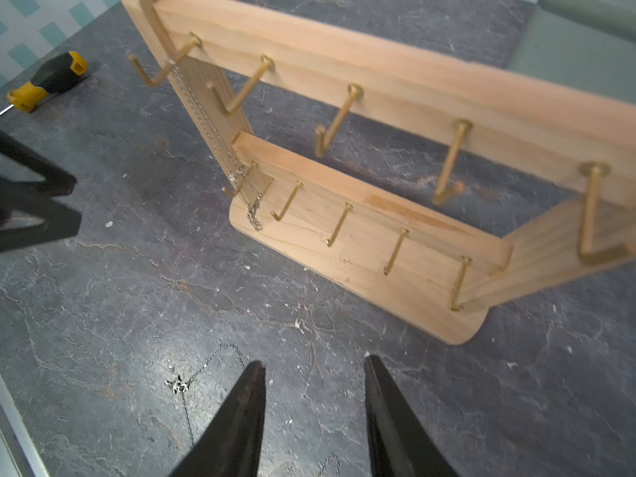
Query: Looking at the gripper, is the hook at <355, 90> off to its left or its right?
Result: I'd say right.
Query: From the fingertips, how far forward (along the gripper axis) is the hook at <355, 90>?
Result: About 0.051 m, forward only.
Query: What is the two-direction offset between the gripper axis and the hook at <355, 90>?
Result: Go 0.015 m right and 0.087 m up.
